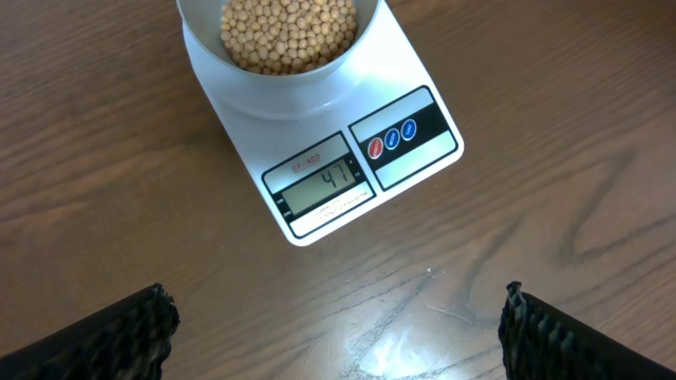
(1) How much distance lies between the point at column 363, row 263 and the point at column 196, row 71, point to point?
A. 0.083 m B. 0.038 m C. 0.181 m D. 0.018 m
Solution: C
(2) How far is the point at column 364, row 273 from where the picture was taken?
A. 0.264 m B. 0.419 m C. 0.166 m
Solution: A
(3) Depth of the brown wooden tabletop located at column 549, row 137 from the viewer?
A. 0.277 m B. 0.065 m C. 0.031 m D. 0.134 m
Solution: A
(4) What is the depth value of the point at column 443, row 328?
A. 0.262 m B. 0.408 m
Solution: A
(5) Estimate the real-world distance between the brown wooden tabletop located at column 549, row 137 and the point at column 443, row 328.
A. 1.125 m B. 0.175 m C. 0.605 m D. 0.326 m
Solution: B
